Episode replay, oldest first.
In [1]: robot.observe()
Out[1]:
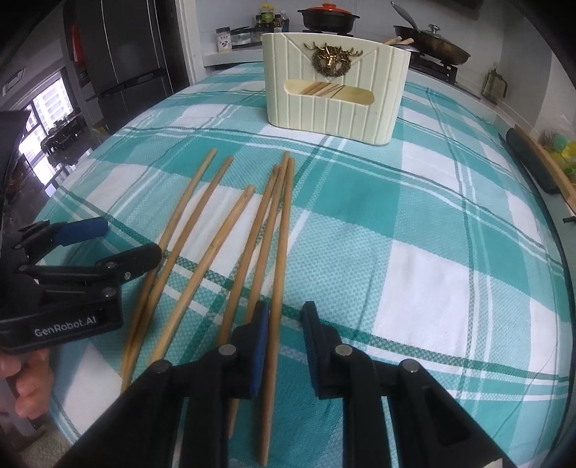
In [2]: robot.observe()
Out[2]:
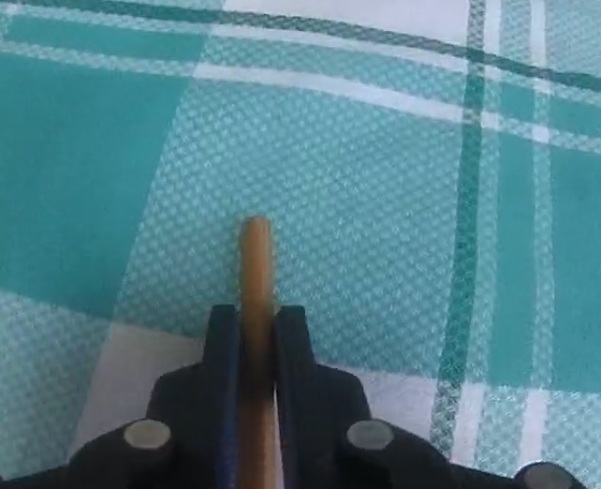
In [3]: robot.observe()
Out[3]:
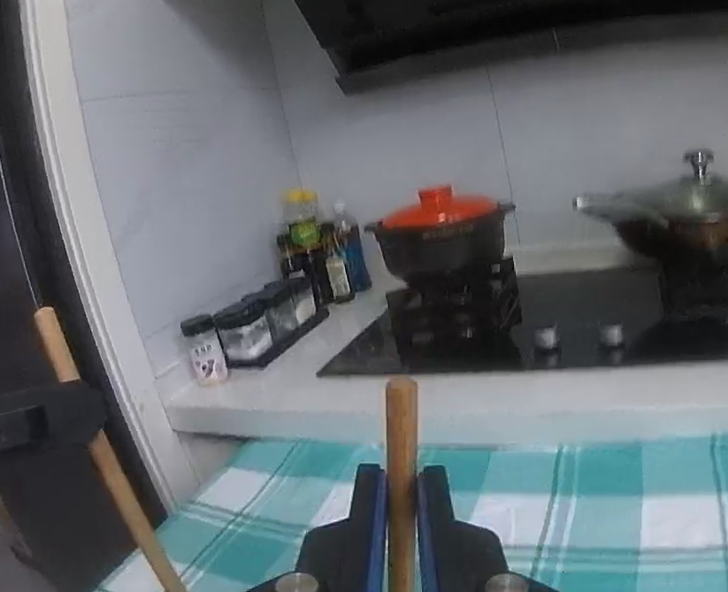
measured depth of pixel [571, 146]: 988 mm.
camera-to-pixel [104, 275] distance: 747 mm.
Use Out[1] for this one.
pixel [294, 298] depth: 130 mm.
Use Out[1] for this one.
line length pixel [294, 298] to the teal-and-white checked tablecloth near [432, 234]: 126 mm.
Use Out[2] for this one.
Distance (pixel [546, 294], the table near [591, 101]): 66 mm.
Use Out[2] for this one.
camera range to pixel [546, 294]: 135 mm.
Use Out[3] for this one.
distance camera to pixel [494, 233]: 833 mm.
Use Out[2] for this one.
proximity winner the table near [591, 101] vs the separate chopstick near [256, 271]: The separate chopstick.
